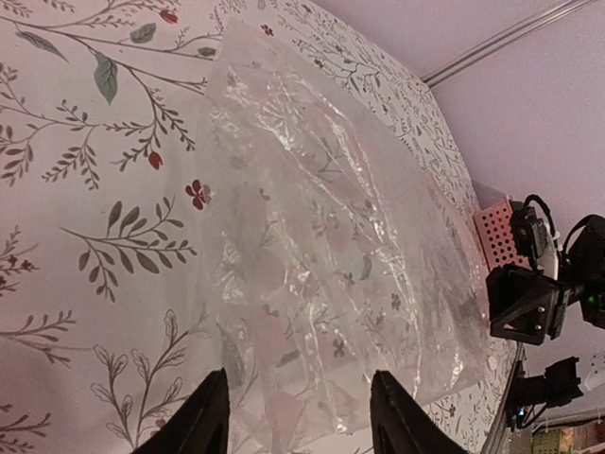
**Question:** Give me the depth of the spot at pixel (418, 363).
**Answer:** 11 in

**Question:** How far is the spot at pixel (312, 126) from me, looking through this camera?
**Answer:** 11 in

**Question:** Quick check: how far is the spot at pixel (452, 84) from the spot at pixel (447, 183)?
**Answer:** 16 in

